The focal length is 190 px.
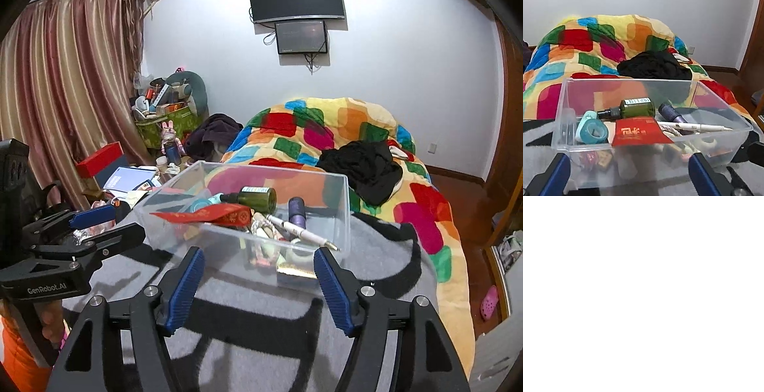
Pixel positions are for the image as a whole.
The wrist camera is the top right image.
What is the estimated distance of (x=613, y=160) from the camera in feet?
0.575

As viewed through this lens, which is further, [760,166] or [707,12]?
[707,12]

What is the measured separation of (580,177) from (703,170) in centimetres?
13.8

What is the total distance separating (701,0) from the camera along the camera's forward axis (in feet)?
5.769

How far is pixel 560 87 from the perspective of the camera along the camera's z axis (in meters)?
0.482

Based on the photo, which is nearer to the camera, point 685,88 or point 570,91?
point 570,91

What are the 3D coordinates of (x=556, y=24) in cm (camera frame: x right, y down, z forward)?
(-79.5, -69.9, 149.6)

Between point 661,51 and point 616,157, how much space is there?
859mm

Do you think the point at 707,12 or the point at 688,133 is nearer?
the point at 688,133

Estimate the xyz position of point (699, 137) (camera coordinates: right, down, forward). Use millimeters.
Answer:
(63, 44, 197)

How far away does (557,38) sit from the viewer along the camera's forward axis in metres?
0.738

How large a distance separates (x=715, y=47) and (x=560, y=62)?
2.049 m

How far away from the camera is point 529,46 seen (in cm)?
148.9

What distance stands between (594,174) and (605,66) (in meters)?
0.649

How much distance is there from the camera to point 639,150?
0.581ft

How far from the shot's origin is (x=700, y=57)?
2225 millimetres

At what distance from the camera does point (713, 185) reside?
7.9 cm

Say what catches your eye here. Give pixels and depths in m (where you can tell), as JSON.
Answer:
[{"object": "dark green bottle", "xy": [636, 108], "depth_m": 0.302}, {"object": "red envelope", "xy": [640, 135]}, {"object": "patchwork quilt", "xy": [606, 45], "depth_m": 0.827}, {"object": "black garment", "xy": [654, 66], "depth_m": 0.764}, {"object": "clear plastic box", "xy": [654, 171]}, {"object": "purple tube", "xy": [672, 114], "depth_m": 0.324}]
